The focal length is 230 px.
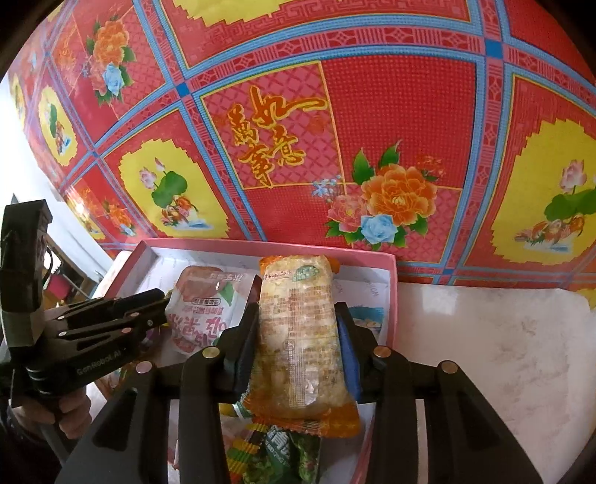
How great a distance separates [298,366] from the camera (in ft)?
0.291

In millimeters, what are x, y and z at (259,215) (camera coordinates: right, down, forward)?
(-27, -23, 156)

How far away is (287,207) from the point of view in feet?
0.468

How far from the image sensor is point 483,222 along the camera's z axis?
0.100 m

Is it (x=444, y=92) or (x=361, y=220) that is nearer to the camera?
(x=444, y=92)

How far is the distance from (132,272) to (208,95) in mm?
232

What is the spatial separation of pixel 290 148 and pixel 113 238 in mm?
348

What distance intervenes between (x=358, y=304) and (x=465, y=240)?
8.6 centimetres

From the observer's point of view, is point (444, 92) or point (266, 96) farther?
point (266, 96)

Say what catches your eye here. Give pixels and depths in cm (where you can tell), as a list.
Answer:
- box (391, 276)
- cracker pack (298, 335): 9.6 cm
- bun packet (201, 309): 14.4 cm

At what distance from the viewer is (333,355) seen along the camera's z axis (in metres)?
0.091

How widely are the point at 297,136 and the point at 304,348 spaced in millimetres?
98

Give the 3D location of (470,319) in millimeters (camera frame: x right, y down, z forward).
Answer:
(121, 49, 122)

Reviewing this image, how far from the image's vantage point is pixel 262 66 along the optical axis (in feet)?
0.249

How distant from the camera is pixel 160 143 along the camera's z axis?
0.123 m

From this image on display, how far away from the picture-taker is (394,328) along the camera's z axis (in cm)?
10.8

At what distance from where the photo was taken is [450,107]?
6.5 centimetres

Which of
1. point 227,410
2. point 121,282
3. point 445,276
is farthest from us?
point 121,282
